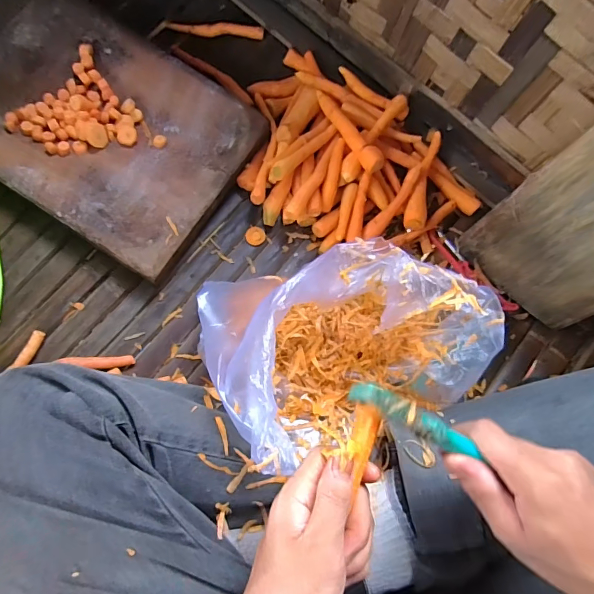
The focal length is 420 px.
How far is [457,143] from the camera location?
52.6cm

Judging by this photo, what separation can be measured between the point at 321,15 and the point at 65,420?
50.6 centimetres

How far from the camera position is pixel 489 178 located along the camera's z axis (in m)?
0.531

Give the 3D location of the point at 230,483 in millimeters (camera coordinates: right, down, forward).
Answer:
(-54, 150, 319)

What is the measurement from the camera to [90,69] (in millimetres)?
464

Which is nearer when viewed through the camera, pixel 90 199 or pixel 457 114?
pixel 90 199

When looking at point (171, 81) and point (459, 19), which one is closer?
point (459, 19)

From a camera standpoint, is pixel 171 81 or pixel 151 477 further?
pixel 171 81

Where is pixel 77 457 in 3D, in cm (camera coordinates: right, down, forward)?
(-15.0, 11.0, 26.5)

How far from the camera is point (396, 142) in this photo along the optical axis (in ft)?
1.754

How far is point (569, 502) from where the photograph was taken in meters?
0.239

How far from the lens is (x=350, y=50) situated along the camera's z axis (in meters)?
0.523

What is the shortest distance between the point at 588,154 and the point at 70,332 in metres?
0.513

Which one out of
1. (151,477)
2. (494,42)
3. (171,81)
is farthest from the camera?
(171,81)

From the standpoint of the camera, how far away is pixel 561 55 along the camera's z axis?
39.7cm

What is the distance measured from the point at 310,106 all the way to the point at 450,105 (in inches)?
6.14

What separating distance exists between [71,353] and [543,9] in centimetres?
53.0

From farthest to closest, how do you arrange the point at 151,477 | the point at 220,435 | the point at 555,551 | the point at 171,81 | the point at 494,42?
1. the point at 171,81
2. the point at 494,42
3. the point at 220,435
4. the point at 151,477
5. the point at 555,551

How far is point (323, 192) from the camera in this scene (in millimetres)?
481

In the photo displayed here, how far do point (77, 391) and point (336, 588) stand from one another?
0.217m

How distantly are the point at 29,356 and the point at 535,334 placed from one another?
22.26 inches

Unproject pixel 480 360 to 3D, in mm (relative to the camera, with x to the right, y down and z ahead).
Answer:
(150, 54, 350)

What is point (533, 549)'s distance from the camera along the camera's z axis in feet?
0.807
